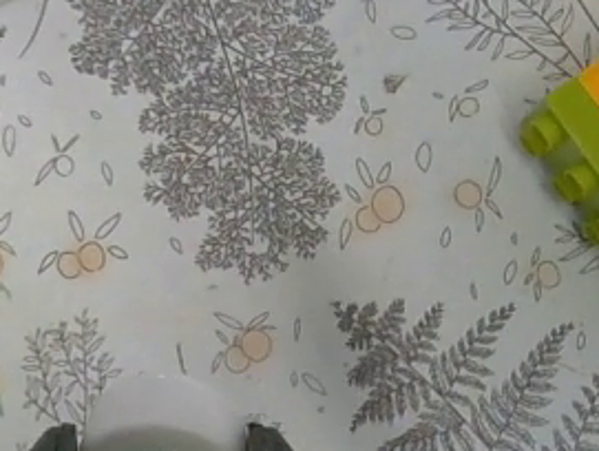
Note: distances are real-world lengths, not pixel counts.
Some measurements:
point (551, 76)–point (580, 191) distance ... 46 millimeters
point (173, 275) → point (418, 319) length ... 78 millimeters
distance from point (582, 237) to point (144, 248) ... 134 millimeters
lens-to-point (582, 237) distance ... 275 millimeters
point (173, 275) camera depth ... 279 millimeters
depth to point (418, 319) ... 275 millimeters
